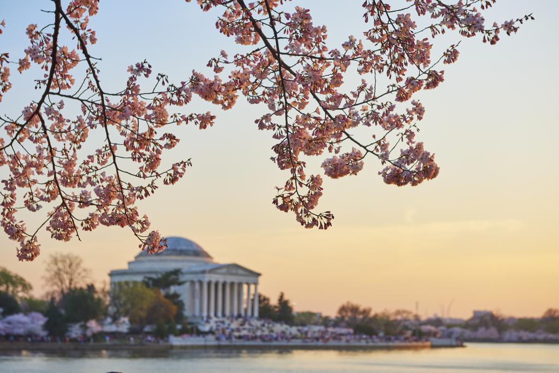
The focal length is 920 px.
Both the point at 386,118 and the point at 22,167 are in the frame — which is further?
the point at 22,167

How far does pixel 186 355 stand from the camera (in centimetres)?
7925

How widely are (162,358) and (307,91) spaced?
206 ft

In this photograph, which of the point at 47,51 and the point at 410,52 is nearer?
the point at 410,52

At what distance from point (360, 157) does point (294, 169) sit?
107cm

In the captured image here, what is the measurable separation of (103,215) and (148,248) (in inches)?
51.5

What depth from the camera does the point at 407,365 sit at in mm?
77188

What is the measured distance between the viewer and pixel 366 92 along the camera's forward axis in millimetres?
13680

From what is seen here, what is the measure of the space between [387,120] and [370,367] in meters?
60.1

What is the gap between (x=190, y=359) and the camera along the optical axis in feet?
241

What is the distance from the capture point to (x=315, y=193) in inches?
542

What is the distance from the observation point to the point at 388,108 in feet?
44.9

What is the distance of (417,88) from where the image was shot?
42.0 ft

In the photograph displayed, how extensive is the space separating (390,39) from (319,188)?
2.50m

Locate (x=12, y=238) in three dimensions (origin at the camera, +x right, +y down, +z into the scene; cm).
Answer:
(-494, 97, 1702)

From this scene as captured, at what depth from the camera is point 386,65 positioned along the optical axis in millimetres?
13266

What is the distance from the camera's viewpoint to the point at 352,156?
1329 cm

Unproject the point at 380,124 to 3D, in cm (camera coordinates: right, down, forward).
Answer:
(150, -91, 1366)

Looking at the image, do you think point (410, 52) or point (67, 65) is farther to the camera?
point (67, 65)

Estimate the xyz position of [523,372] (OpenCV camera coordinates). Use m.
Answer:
(19.17, 14.61, 72.31)

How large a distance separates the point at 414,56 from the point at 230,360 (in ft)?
208
